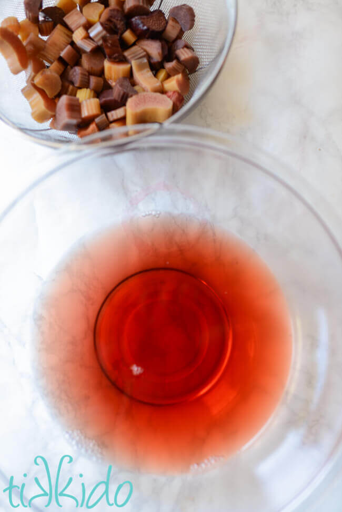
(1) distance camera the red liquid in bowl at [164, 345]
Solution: Somewhere near 41.3 cm.
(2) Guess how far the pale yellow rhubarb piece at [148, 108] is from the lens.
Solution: The depth is 38.1 cm.
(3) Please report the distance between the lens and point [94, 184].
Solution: I'd say 38.3 cm.
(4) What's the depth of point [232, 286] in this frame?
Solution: I'd estimate 41.0 cm.
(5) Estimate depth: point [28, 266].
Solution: Depth: 38.4 cm.
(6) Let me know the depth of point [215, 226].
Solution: 39.4 cm from the camera.
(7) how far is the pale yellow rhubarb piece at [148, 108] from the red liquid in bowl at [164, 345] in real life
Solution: Straight line: 14.5 cm.
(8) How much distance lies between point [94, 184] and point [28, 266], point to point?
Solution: ~6.2 cm
